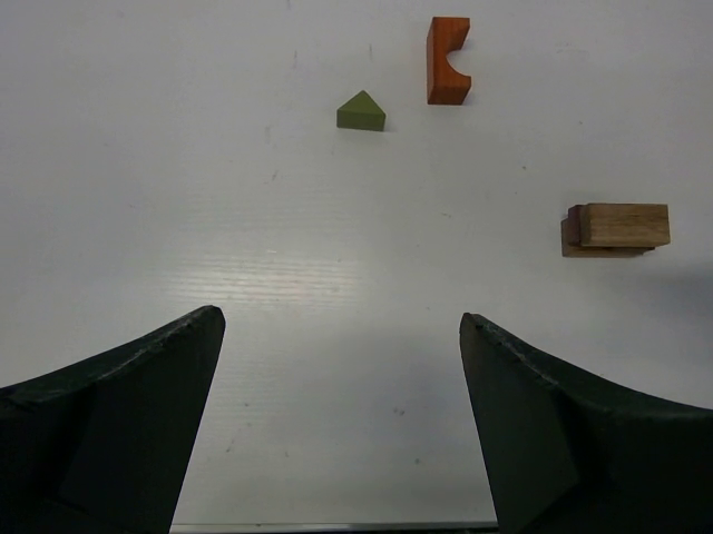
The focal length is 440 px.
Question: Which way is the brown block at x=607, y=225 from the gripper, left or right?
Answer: Right, I think.

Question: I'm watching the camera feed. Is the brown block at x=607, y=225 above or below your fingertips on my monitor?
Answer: The brown block at x=607, y=225 appears above the fingertips in the picture.

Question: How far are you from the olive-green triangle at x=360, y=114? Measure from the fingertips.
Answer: I'd put it at 23.3 centimetres.

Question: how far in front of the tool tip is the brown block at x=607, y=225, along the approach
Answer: Roughly 14.4 centimetres ahead of the tips.

